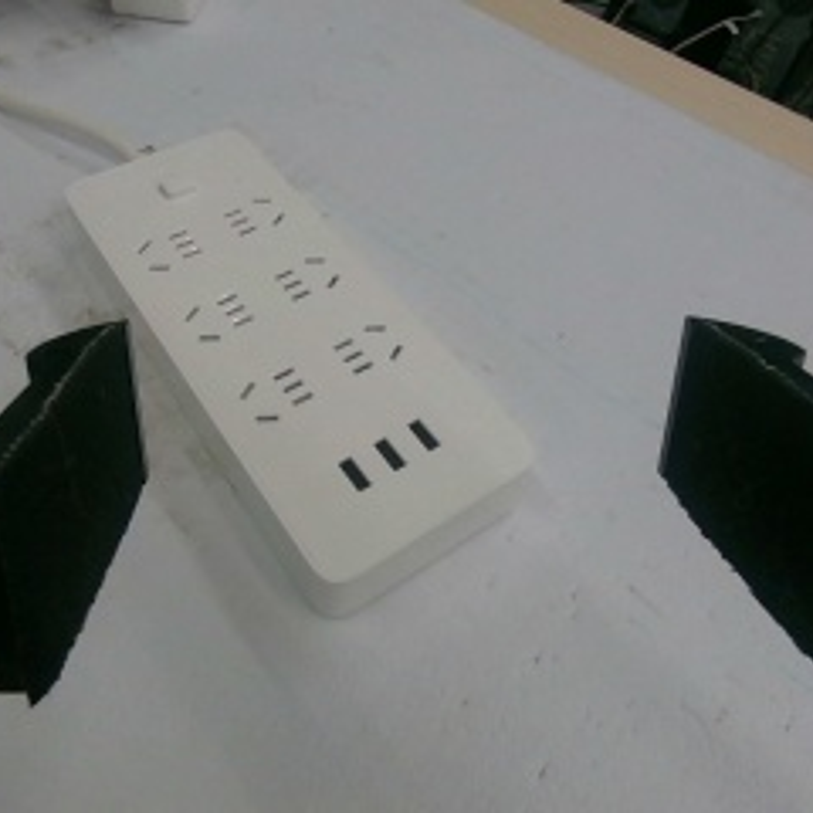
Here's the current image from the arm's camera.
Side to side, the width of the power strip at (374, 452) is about eight centimetres.
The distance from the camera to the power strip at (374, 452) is twenty-four centimetres.
